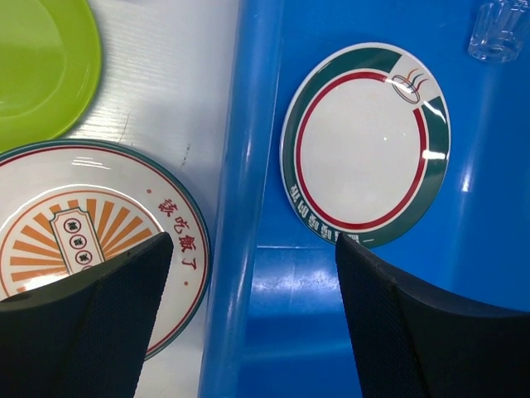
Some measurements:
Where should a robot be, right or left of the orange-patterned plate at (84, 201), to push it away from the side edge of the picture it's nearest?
left
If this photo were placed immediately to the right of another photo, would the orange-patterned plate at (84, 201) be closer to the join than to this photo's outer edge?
yes
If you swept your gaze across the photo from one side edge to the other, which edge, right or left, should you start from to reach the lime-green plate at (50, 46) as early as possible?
left
